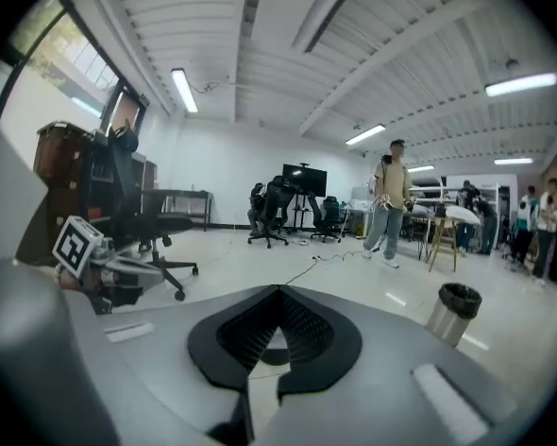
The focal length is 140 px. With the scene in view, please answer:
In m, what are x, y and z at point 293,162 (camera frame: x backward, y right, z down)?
(-3.716, 0.400, -1.682)

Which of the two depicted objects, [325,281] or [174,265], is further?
[325,281]

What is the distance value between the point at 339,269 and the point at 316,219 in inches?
65.25

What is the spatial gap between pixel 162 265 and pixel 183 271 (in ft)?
0.90

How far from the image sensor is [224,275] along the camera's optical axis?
1.21m

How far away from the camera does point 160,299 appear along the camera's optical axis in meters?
0.73

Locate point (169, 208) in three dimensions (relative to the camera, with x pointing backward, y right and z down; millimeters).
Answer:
(-2853, -2546, -326)

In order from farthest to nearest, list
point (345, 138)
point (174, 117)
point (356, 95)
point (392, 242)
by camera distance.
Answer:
point (345, 138) → point (174, 117) → point (356, 95) → point (392, 242)

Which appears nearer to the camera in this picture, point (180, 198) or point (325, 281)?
point (325, 281)

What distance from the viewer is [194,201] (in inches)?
121.90

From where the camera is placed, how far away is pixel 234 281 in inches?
44.74

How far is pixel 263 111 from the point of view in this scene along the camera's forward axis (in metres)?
2.89

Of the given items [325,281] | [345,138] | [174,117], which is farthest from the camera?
[345,138]

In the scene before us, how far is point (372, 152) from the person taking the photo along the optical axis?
4141mm

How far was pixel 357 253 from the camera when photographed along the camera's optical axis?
2101 millimetres

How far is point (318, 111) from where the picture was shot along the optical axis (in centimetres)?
252.4

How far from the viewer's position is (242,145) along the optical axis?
10.934 feet

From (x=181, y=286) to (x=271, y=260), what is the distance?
1.04m

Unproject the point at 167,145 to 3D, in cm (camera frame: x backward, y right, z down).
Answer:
(-262.5, -265.5, -183.2)

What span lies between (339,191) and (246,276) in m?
3.94

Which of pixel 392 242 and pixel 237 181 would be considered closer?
pixel 392 242

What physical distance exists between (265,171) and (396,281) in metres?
3.46

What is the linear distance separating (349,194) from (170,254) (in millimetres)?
4764
